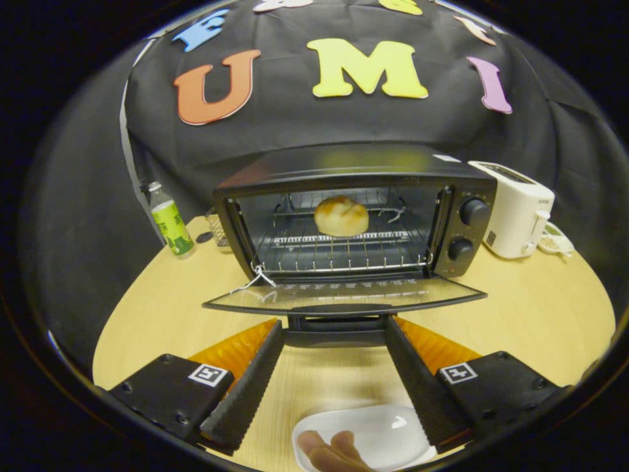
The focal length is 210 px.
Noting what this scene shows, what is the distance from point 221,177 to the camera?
59.5cm

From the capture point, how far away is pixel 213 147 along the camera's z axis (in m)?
0.545

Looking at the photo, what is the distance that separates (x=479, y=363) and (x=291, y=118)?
64.2cm

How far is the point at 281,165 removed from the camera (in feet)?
0.856

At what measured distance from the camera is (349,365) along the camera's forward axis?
19.7 centimetres

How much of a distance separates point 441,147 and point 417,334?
2.042 feet

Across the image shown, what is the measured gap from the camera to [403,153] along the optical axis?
269mm

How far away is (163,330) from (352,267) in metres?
0.335

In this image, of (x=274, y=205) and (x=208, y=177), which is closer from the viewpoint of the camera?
(x=274, y=205)

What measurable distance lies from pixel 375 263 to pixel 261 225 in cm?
17.6

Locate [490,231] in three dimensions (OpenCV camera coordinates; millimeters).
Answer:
(332, -14, 308)

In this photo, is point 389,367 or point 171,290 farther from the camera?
point 171,290

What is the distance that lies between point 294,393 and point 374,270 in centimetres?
20.9

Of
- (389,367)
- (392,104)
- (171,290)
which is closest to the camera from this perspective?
(389,367)

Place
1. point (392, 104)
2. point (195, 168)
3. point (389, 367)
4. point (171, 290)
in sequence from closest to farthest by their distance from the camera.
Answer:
point (389, 367), point (171, 290), point (392, 104), point (195, 168)

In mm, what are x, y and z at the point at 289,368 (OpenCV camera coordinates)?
(-33, 174, 202)

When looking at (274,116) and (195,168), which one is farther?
(195,168)

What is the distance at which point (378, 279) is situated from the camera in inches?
10.88

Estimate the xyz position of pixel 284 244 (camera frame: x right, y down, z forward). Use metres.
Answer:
(-0.049, 0.016, 0.347)

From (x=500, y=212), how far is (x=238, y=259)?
1.419 ft

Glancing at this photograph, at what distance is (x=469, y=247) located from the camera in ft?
0.696

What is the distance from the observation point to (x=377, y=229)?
1.185 feet

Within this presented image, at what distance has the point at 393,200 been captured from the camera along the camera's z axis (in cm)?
38.7
